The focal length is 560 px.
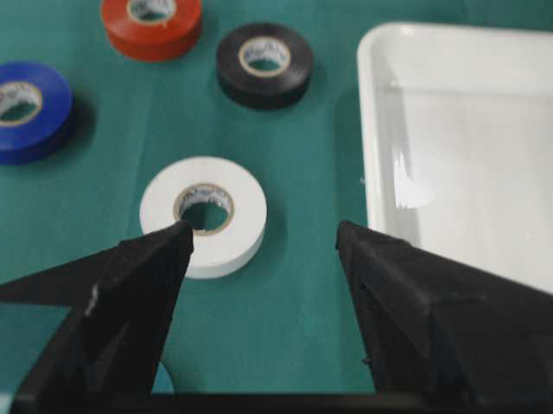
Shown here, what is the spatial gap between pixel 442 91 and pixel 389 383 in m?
0.339

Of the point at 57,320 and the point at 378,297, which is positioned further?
the point at 378,297

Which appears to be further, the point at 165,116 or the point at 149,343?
the point at 165,116

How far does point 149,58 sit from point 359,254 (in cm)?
32.5

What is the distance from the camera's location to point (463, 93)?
41.5 centimetres

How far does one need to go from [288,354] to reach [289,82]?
0.613 feet

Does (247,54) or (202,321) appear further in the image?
(247,54)

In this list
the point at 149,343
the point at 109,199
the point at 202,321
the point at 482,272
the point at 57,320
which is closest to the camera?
the point at 57,320

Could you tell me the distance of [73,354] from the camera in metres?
0.085

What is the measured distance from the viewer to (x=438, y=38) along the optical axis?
39.4 centimetres

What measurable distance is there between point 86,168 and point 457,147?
0.826 ft

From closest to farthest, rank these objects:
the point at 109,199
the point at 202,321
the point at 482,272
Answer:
the point at 482,272
the point at 202,321
the point at 109,199

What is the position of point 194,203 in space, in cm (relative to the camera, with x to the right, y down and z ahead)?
(-5.0, -0.8, 35.8)

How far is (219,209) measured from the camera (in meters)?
0.358

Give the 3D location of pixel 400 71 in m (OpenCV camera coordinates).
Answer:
(0.093, -0.106, 0.410)

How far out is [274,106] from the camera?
0.396 metres

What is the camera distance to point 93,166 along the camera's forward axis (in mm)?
369

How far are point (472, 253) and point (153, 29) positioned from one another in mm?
269

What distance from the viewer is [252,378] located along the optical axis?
30.8cm

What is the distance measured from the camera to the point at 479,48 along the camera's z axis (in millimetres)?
398

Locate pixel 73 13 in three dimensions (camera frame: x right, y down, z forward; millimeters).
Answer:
(-156, -158, 436)

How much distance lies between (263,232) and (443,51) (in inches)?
7.53

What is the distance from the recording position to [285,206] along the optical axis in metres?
0.361
